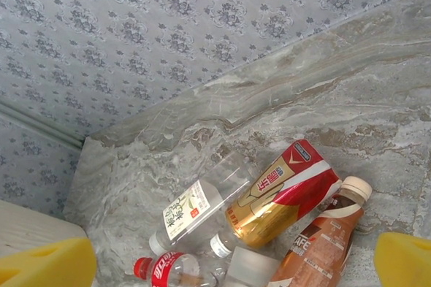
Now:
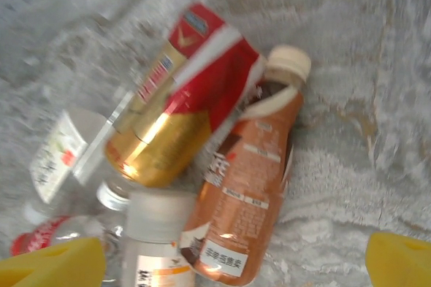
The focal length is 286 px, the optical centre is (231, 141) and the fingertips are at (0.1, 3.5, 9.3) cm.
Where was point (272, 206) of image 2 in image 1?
[334, 278]
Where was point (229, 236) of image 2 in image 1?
out of view
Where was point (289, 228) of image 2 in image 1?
out of view
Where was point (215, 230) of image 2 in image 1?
[295, 284]
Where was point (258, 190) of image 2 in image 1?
[326, 265]
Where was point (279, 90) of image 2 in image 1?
[348, 205]
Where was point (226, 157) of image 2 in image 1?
[308, 238]
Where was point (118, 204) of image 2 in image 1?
[223, 253]
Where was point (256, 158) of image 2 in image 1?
[328, 244]
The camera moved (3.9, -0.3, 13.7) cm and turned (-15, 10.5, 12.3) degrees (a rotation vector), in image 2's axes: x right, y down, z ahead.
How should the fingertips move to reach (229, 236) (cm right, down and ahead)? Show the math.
In image 1: out of view, so can't triangulate
Depth ~ 17.3 cm
Right of the camera = (x - centre x) * depth / focal length = (229 - 231) * 17.3 / 286 = -0.1 cm
Down from the camera = (y - centre y) * depth / focal length = (236 - 141) * 17.3 / 286 = 5.7 cm
Offset = (right, down, depth) - fingertips = (-0.1, 5.7, 17.3) - (0.1, 3.5, 9.3) = (-0.2, 2.2, 8.0) cm
Between the fingers? no
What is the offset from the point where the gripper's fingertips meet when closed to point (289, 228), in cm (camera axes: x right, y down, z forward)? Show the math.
In image 1: out of view, so can't triangulate
Depth ~ 21.6 cm
Right of the camera = (x - centre x) * depth / focal length = (289 - 231) * 21.6 / 286 = 4.4 cm
Down from the camera = (y - centre y) * depth / focal length = (228 - 141) * 21.6 / 286 = 6.6 cm
Offset = (right, down, depth) - fingertips = (4.4, 6.6, 21.6) - (0.1, 3.5, 9.3) = (4.3, 3.1, 12.3) cm
Between the fingers? no
